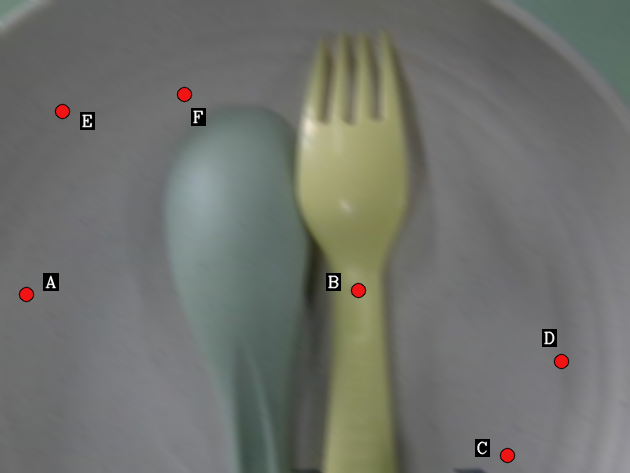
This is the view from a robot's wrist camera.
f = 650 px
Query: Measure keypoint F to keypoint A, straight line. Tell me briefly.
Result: Somewhere around 2.6 inches.
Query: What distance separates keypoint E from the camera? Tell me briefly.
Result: Looks like 6.5 inches.
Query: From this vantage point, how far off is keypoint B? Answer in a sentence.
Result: It's roughly 6.3 inches from the lens.
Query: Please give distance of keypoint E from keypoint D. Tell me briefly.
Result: Around 5.5 inches.
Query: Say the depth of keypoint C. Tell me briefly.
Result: 6.4 inches or so.
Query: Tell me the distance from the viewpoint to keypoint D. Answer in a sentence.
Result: It's roughly 6.4 inches from the lens.
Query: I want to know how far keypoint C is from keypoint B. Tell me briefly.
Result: About 2.3 inches.
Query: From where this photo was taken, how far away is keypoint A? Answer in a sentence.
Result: It's 6.7 inches away.
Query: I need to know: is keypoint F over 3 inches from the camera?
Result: Yes
